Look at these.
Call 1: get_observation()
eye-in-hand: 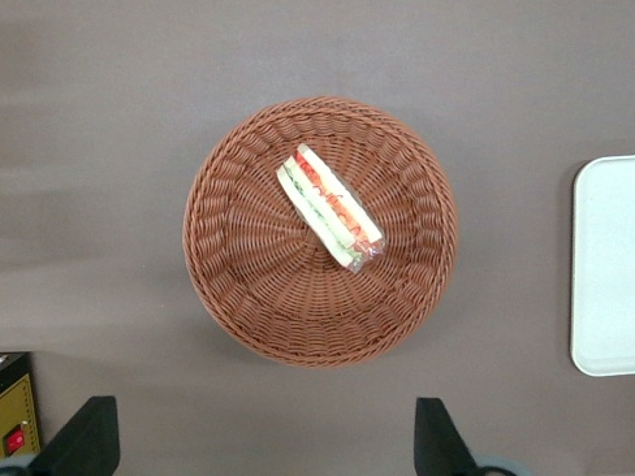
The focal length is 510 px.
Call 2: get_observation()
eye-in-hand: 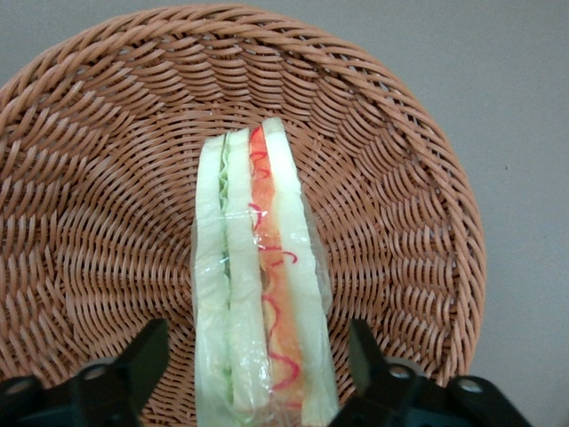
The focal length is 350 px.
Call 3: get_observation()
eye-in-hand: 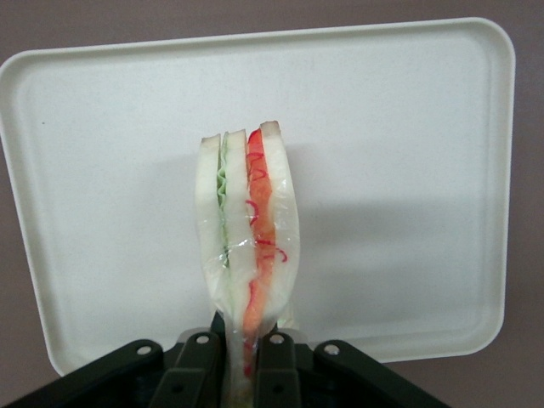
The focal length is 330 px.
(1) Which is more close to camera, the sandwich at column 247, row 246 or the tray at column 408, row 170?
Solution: sandwich
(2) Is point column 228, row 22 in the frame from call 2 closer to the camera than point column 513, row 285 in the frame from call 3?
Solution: Yes.
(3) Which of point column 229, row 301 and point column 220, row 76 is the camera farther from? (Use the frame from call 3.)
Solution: point column 220, row 76
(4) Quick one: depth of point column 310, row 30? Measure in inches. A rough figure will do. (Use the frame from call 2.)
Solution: 7
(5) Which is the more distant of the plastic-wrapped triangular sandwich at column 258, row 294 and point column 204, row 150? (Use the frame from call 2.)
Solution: point column 204, row 150
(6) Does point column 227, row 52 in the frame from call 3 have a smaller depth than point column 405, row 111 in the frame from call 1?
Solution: Yes.
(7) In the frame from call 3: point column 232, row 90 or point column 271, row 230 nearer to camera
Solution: point column 271, row 230
